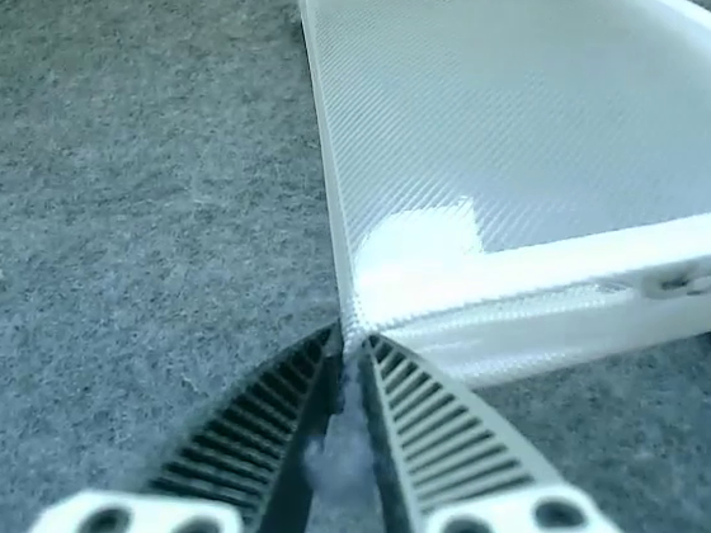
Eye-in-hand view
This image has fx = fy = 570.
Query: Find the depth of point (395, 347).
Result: around 12.2 cm
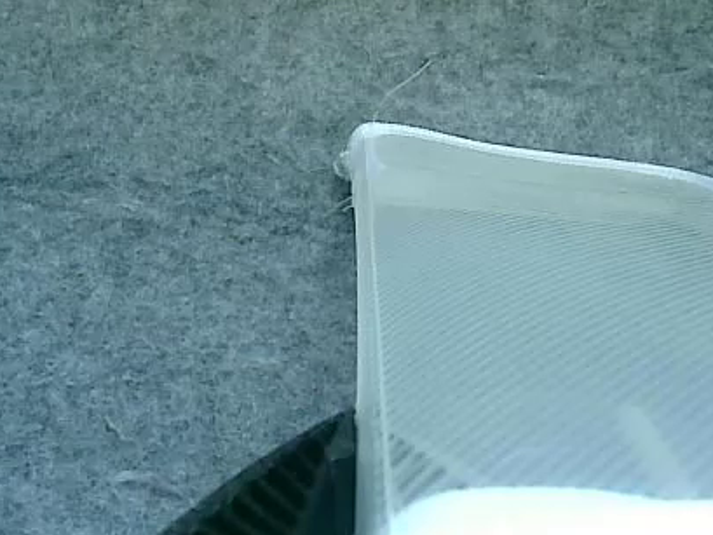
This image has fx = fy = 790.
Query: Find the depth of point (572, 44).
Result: around 28.9 cm
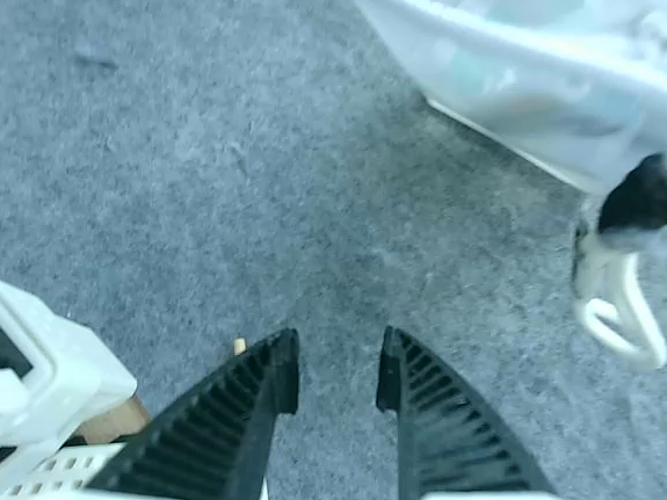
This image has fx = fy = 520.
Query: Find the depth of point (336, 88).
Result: around 32.4 cm
